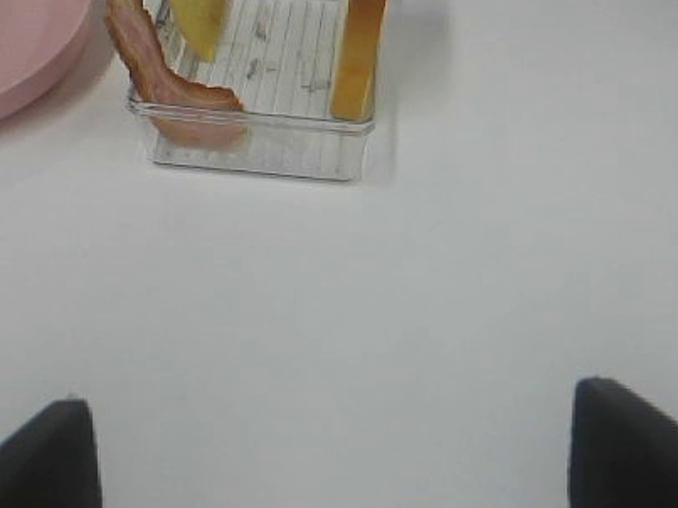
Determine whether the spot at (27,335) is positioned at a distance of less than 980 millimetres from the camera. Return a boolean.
true
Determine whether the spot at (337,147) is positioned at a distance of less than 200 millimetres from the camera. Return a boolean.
false
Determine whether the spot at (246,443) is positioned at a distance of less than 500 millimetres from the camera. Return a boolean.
true
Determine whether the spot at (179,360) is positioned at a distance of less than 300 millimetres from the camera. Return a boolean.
false
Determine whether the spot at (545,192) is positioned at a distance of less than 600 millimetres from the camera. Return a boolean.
true
